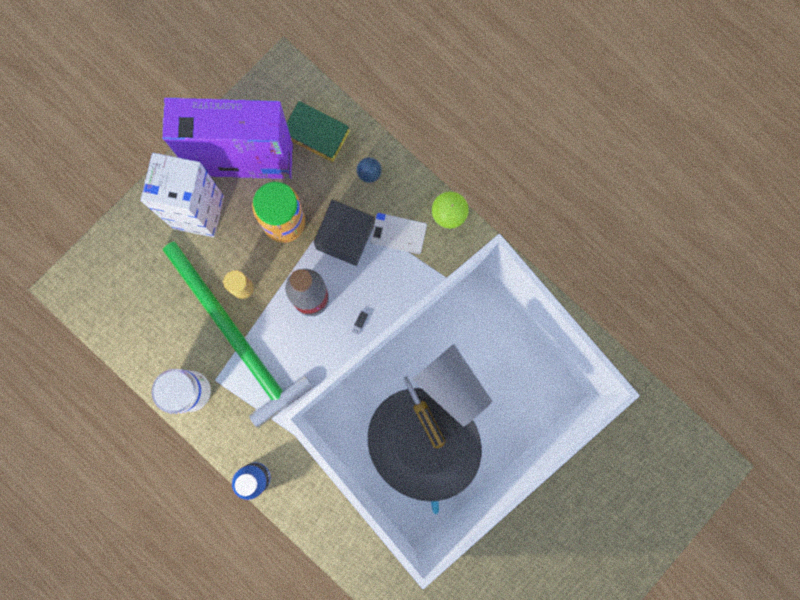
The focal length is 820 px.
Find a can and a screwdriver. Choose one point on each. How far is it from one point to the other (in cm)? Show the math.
Can: pixel (180, 391), depth ≈ 121.5 cm
Screwdriver: pixel (426, 418), depth ≈ 120.4 cm
Gap in the image plane ≈ 36.7 cm
Depth gap = 121.5 − 120.4 = 1.1 cm
Distance = √(gap in the image plane² + depth gap²) = √(36.7² + 1.1²) = 36.7 cm
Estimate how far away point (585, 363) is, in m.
1.23
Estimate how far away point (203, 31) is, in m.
2.39
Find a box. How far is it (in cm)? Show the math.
Position in the image: (344, 232)
Opposite edges: (334, 256), (354, 208)
Size in the image = √((354 − 334)² + (256 − 208)²) = 52 px
Actual size ≈ 8.4 cm
Depth = focal length × actual size ÷ size in the image = 820 × 8.4 ÷ 52 = 132.5 cm
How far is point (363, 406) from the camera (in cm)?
134.1
